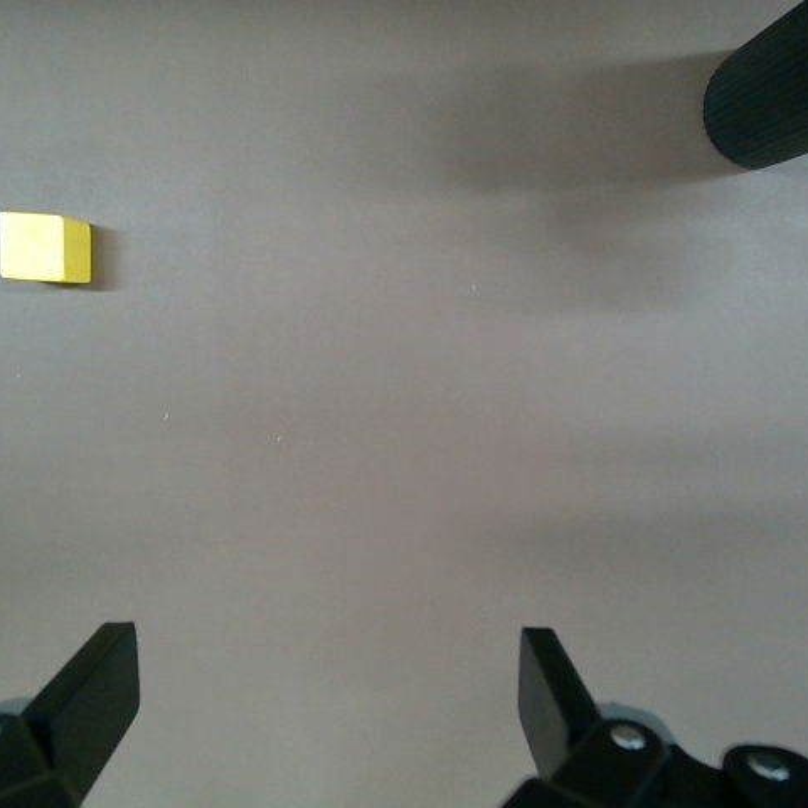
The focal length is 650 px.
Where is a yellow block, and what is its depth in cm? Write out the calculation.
Position in the image: (42, 244)
Edges: (44, 214), (44, 280)
Apparent size = 280 − 214 = 66 px
True size ≈ 4.8 cm
Depth = focal length × true size / apparent size = 650 × 4.8 / 66 = 47.3 cm
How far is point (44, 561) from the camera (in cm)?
57.5
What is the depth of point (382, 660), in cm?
58.4
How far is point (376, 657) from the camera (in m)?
0.584
